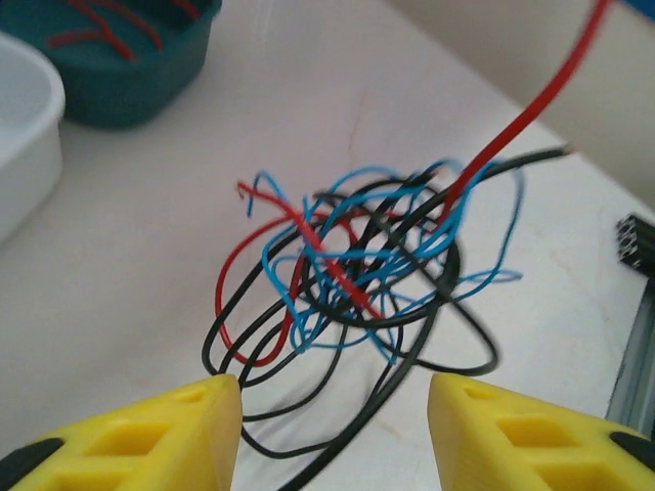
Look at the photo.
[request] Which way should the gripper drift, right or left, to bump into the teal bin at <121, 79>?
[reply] left
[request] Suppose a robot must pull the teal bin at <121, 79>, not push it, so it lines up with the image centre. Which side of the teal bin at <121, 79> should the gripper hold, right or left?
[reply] right
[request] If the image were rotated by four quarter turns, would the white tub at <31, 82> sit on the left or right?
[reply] left
